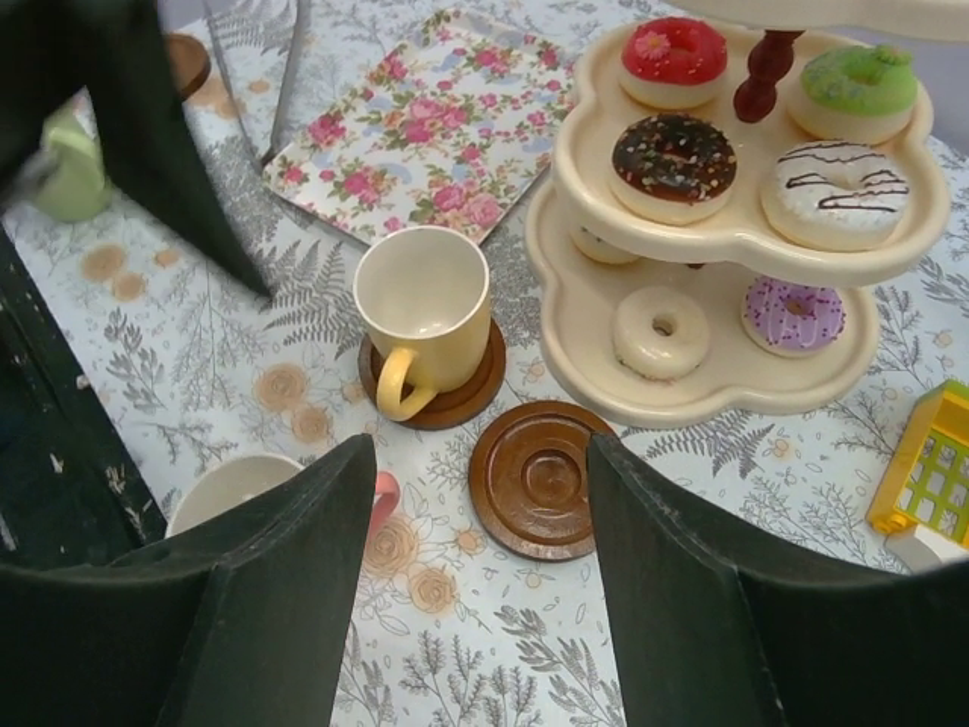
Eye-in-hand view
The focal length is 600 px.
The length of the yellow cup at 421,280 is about 0.108 meters.
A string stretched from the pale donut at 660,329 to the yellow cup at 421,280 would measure 0.182 meters.
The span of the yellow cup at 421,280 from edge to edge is 0.072 meters.
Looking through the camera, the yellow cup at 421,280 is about 0.394 meters away.
